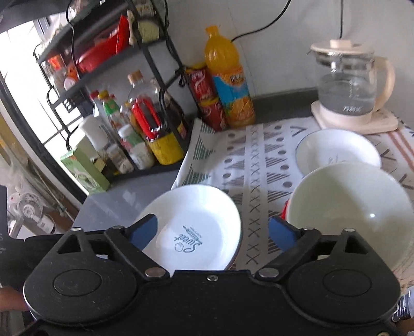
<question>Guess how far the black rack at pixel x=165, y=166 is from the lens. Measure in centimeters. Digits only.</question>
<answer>48.9</answer>
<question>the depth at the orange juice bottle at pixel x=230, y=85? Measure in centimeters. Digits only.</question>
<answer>44.0</answer>
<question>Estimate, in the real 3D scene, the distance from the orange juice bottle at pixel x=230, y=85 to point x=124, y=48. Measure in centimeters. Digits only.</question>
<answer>26.3</answer>
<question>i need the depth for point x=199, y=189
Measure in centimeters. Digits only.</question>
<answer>36.5</answer>
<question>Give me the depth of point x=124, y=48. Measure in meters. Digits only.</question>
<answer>0.308</answer>
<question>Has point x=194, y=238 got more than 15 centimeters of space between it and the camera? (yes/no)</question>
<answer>yes</answer>
